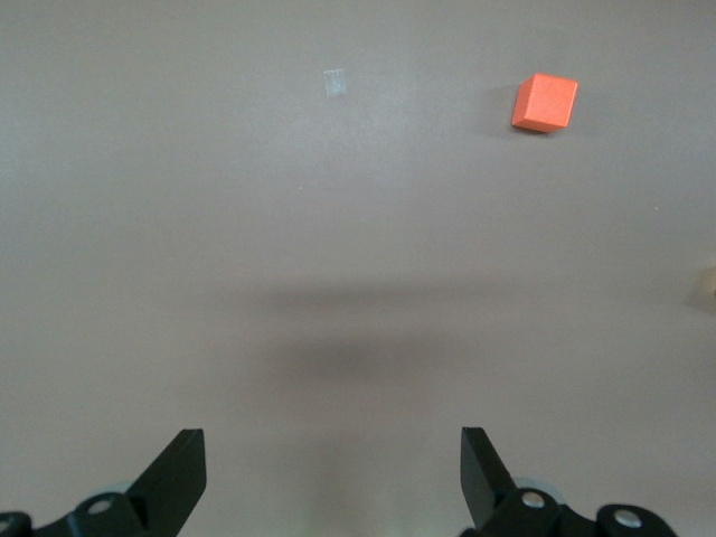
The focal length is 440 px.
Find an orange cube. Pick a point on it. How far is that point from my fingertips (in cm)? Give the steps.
Where the fingertips would meet: at (334, 437), depth ≈ 16.4 cm
Orange cube: at (545, 101), depth ≈ 47.6 cm
Forward = object depth − fingertip depth = 47.6 − 16.4 = 31.2 cm
Right of the fingertips ≈ 21.4 cm
Down from the fingertips ≈ -25.3 cm
Total distance = √(forward² + right² + down²) = √(31.2² + 21.4² + (-25.3)²) = 45.5 cm
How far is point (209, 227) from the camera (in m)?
0.552
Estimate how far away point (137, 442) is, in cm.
61.6
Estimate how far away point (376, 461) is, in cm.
61.6
